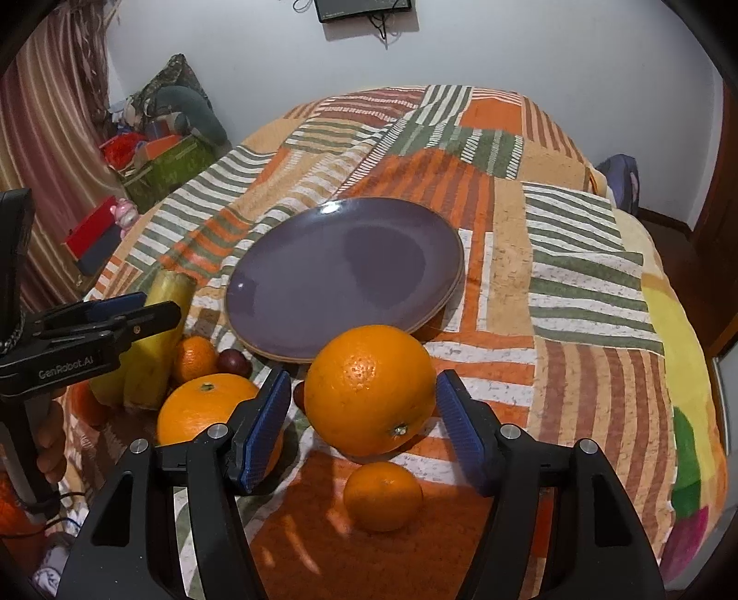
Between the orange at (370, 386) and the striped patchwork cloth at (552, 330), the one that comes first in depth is the orange.
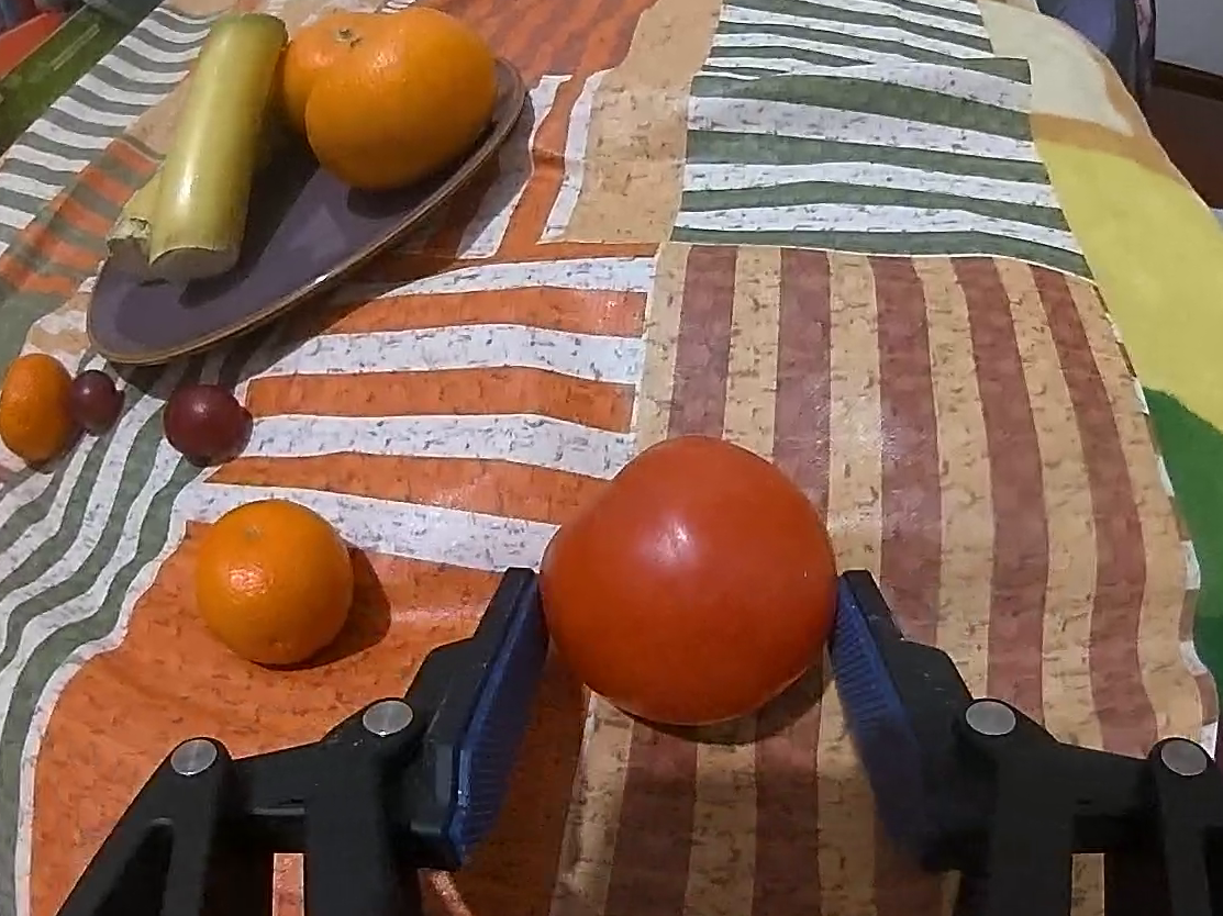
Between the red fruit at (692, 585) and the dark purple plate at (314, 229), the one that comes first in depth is the red fruit.
